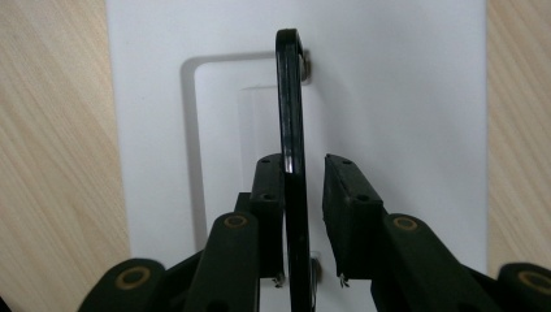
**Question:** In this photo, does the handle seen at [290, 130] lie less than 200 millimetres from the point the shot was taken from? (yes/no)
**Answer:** Yes

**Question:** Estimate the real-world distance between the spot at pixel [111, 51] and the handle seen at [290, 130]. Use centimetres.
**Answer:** 12.2 centimetres

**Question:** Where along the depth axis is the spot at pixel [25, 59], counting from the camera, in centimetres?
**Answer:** 15.3 centimetres

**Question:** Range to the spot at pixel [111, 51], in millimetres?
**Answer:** 151 millimetres

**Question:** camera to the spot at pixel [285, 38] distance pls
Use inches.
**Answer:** 3.4 inches

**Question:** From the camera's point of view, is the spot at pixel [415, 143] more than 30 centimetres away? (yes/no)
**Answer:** No

